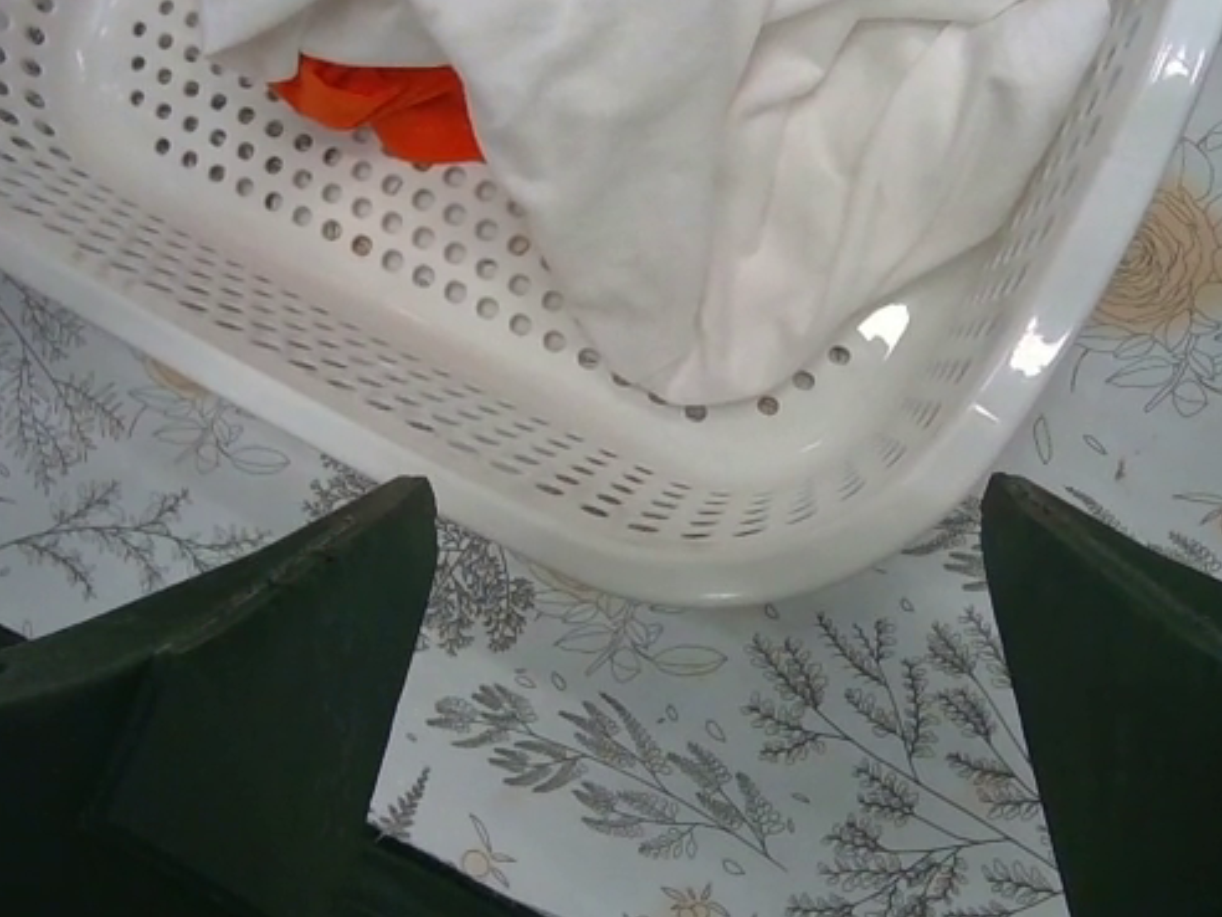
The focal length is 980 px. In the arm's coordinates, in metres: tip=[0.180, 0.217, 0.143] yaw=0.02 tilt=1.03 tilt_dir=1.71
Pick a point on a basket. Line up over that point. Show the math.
Basket: pixel (358, 296)
Going straight down, the gripper lands at: (774, 507)
Offset right in the picture ≈ -0.135 m
Offset up in the picture ≈ 0.065 m
Picture right, in the arm's axes = (cos(yaw), sin(yaw)) = (cos(0.02), sin(0.02)) = (1.000, 0.020)
Picture up, in the arm's axes = (-sin(yaw), cos(yaw)) = (-0.020, 1.000)
Move = offset right × picture right + offset up × picture up = -0.135 × (1.000, 0.020) + 0.065 × (-0.020, 1.000) = (-0.136, 0.062) m
Target = tip + move = (0.180, 0.217) + (-0.136, 0.062) = (0.044, 0.279) m
Length of the move = √((-0.136)² + 0.062²) = 0.149 m
Already lined up (within 0.02 m)? 0.149 ≥ 0.02, so no
